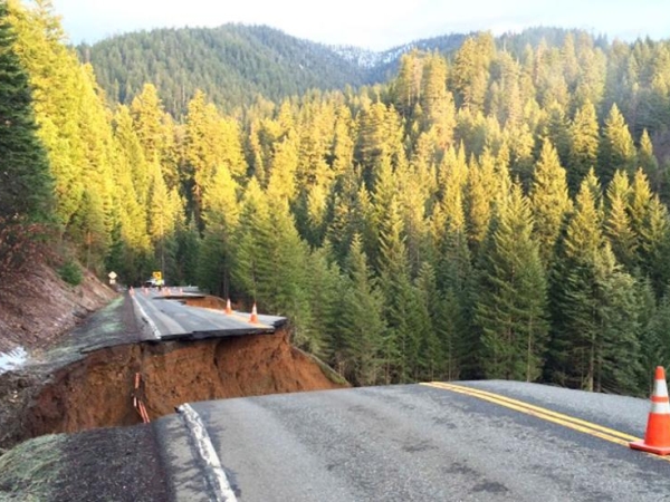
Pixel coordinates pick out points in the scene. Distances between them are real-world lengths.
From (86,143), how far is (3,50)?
119ft

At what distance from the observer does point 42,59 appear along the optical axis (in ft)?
139

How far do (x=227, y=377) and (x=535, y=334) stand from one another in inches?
1143

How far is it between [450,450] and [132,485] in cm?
313

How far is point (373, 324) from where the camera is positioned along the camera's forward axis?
49.8 m

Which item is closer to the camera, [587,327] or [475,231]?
[587,327]

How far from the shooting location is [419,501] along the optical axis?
4946 millimetres

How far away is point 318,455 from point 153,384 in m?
11.5

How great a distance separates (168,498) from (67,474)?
4.82 feet

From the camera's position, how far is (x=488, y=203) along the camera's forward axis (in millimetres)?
75503

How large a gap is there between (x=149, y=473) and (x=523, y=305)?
40189 millimetres

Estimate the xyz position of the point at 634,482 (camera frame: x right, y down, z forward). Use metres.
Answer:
(2.47, 1.91, 4.99)

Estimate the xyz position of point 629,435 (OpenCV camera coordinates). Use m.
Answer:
(3.13, 1.96, 6.44)

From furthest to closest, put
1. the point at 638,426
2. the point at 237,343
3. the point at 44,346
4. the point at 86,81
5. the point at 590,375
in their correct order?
the point at 86,81, the point at 590,375, the point at 237,343, the point at 44,346, the point at 638,426

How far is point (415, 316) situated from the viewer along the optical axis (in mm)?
51040

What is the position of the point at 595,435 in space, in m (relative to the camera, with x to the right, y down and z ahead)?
(2.79, 1.98, 6.50)

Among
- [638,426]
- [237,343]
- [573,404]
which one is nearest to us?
[638,426]

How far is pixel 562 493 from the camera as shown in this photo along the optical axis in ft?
16.0

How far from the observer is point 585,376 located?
40981 mm

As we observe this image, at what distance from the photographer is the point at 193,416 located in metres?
8.37

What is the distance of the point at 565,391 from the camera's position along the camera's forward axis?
9.73 metres

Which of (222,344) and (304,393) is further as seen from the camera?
(222,344)

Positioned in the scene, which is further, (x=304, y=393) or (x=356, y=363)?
(x=356, y=363)
